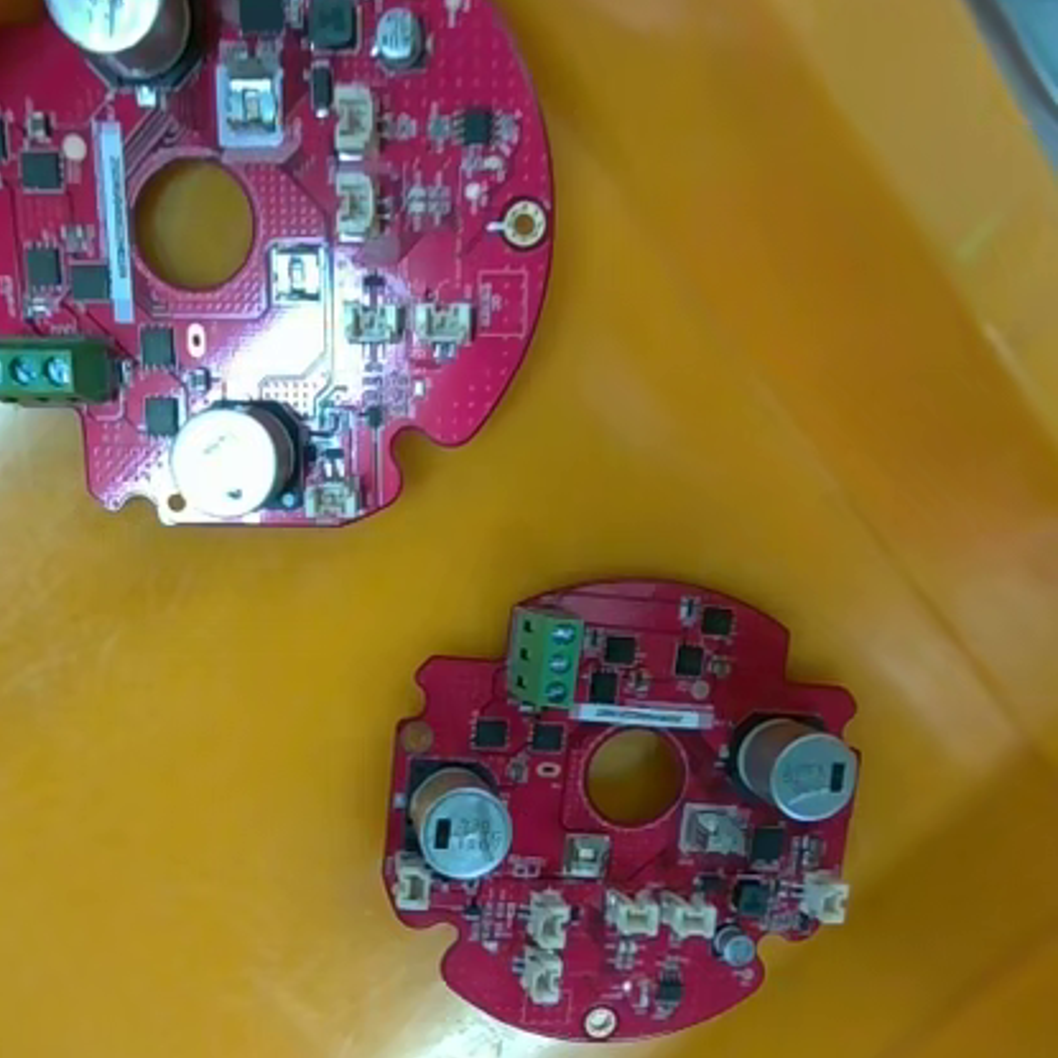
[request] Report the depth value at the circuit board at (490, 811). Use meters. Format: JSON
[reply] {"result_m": 0.167}
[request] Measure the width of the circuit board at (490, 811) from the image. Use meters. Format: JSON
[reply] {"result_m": 0.089}
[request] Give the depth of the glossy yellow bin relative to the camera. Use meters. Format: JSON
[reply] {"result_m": 0.166}
